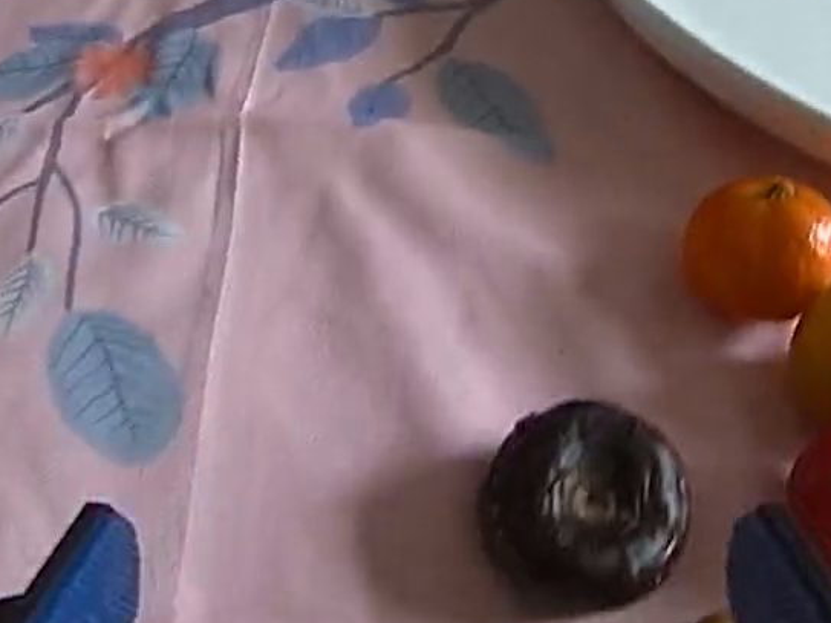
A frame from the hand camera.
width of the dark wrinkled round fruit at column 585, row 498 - 4 centimetres
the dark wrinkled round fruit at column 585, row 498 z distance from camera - 17 centimetres
